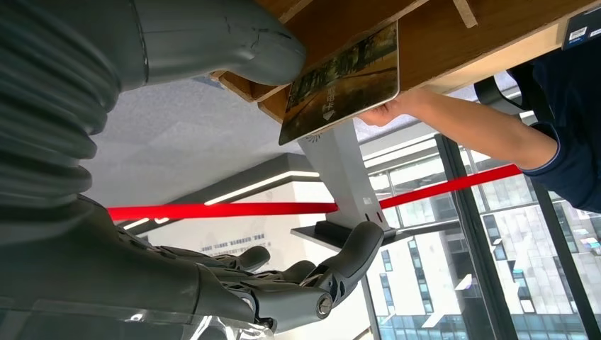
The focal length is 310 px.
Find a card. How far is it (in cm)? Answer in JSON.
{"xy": [351, 84], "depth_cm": 11.3}
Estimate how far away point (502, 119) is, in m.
0.501
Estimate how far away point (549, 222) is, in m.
2.472
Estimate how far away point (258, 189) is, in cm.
317.3
